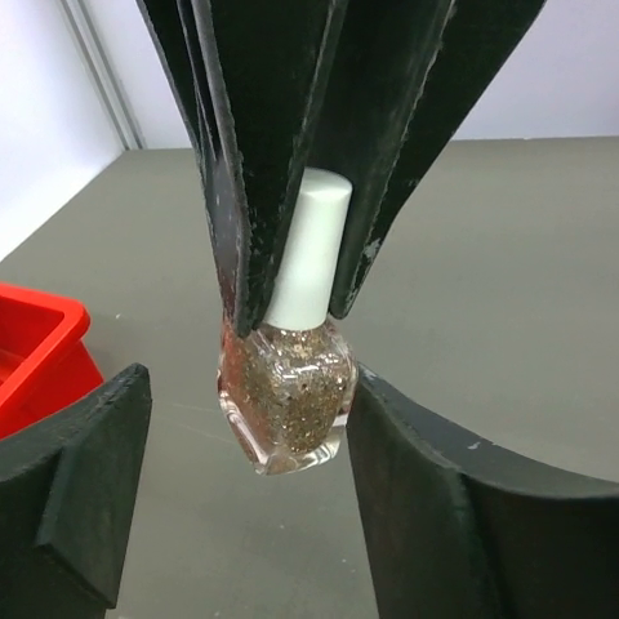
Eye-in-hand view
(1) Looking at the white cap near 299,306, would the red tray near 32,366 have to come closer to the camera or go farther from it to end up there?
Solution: closer
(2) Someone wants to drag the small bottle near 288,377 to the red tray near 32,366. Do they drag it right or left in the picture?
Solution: left
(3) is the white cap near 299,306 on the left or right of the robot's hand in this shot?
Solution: right
